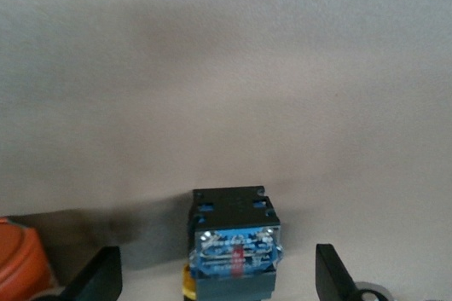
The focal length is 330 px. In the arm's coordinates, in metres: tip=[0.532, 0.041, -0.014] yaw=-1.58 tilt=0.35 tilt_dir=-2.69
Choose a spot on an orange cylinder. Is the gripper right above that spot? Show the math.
Orange cylinder: pixel (0, 263)
Going straight down, the gripper lands at: (220, 252)
Error right in the picture ≈ -0.078 m
Error up in the picture ≈ 0.034 m (measured parallel to the ground, though from here the point appears below the landing spot)
Picture right, in the arm's axes = (cos(yaw), sin(yaw)) = (cos(-1.58), sin(-1.58)) = (-0.009, -1.000)
Picture up, in the arm's axes = (-sin(yaw), cos(yaw)) = (1.000, -0.009)
Move = error right × picture right + error up × picture up = -0.078 × (-0.009, -1.000) + 0.034 × (1.000, -0.009) = (0.035, 0.078) m
New position = tip + move = (0.532, 0.041) + (0.035, 0.078) = (0.567, 0.119) m
Distance to move = √(0.035² + 0.078²) = 0.085 m
Lined up (within 0.02 m)? 0.085 ≥ 0.02, so no
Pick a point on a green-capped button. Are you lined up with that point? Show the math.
Green-capped button: pixel (234, 247)
Going straight down, the gripper lands at: (220, 252)
Error right in the picture ≈ 0.004 m
Error up in the picture ≈ 0.029 m
Picture right, in the arm's axes = (cos(yaw), sin(yaw)) = (cos(-1.58), sin(-1.58)) = (-0.009, -1.000)
Picture up, in the arm's axes = (-sin(yaw), cos(yaw)) = (1.000, -0.009)
Move = error right × picture right + error up × picture up = 0.004 × (-0.009, -1.000) + 0.029 × (1.000, -0.009) = (0.029, -0.004) m
New position = tip + move = (0.532, 0.041) + (0.029, -0.004) = (0.561, 0.037) m
Distance to move = √(0.029² + (-0.004)²) = 0.029 m
Lined up (within 0.02 m)? 0.029 ≥ 0.02, so no
